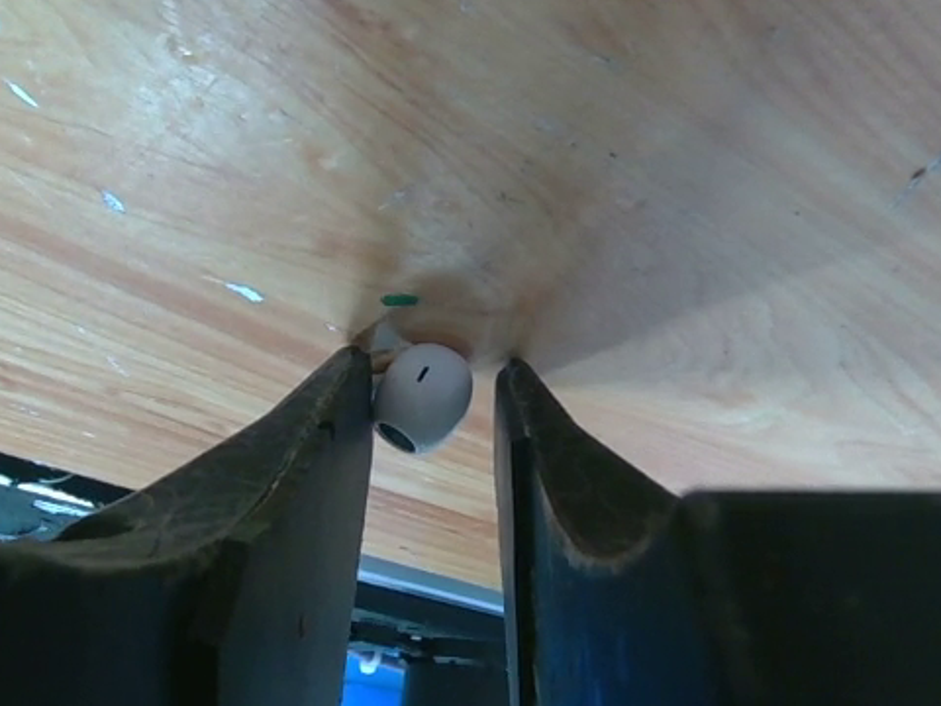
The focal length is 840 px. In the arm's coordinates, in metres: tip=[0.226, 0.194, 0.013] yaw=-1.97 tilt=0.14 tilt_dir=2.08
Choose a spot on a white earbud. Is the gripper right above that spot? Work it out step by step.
White earbud: pixel (422, 395)
Spot straight below the gripper: (430, 365)
Error right in the picture: about -0.001 m
Error up in the picture: about 0.003 m
Picture right, in the arm's axes = (cos(yaw), sin(yaw)) = (cos(-1.97), sin(-1.97)) = (-0.389, -0.921)
Picture up, in the arm's axes = (-sin(yaw), cos(yaw)) = (0.921, -0.389)
Move = error right * picture right + error up * picture up = -0.001 * (-0.389, -0.921) + 0.003 * (0.921, -0.389) = (0.003, 0.000) m
Goal = tip + move = (0.226, 0.194) + (0.003, 0.000) = (0.229, 0.194) m
Distance to move = sqrt(0.003^2 + 0.000^2) = 0.003 m
Lined up (within 0.02 m)? 0.003 < 0.02, so yes
